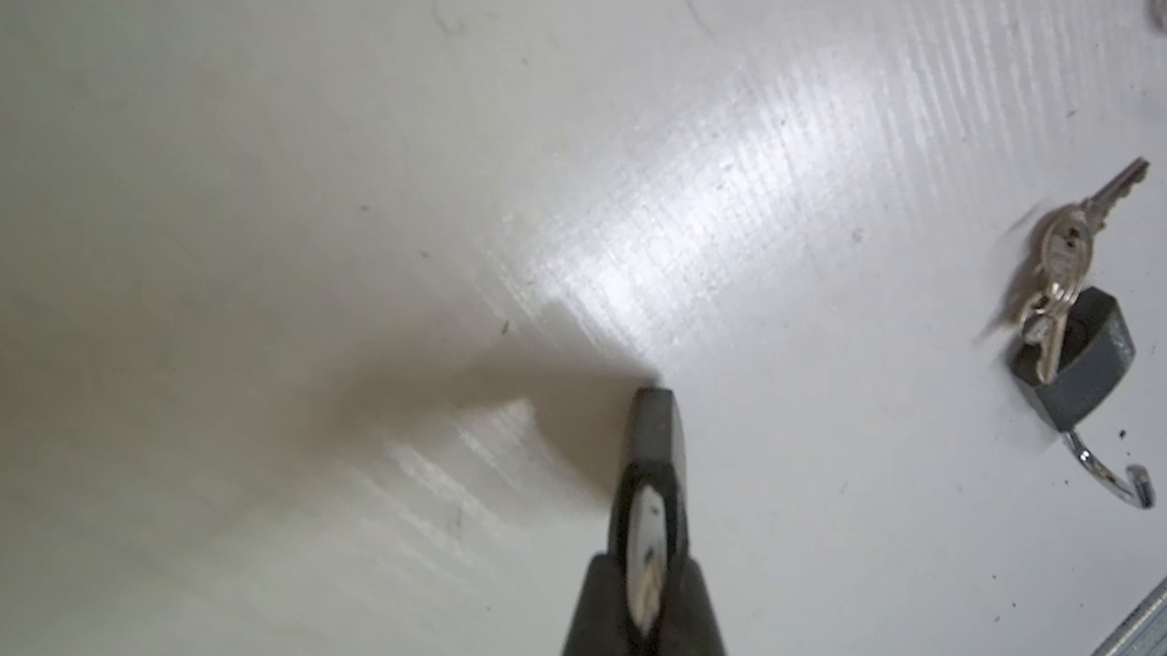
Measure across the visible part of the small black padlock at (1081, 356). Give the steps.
True span ≈ 3.2 cm
Opposite edges: (1031, 402), (1123, 319)
Span in pixels = √((1123 - 1031)² + (402 - 319)²) = 124 px
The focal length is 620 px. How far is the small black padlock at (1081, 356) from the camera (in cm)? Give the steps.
Depth = focal length × true span / span in pixels = 620 × 3.2 / 124 = 16.0 cm
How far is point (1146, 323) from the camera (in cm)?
20.1
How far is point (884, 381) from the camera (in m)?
0.15
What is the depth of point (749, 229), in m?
0.12
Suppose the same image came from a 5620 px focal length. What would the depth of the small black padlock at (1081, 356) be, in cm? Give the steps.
Depth = focal length × true span / span in pixels = 5620 × 3.2 / 124 = 145.0 cm
